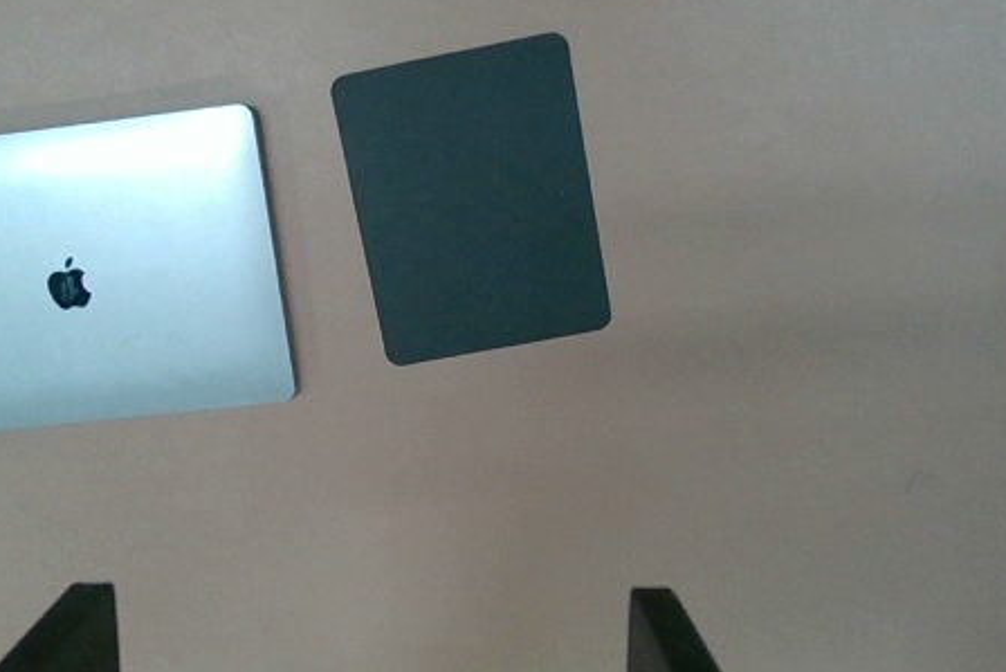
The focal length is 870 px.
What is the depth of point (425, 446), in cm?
65.0
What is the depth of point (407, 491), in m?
0.657
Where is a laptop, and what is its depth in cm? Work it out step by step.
Position in the image: (77, 273)
Opposite edges: (45, 131), (82, 421)
Size in the image = sqrt((82 - 45)**2 + (421 - 131)**2) = 292 px
Physical size ~ 21.1 cm
Distance from the camera = focal length * physical size / size in the image = 870 * 21.1 / 292 = 62.9 cm
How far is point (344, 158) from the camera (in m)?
0.608
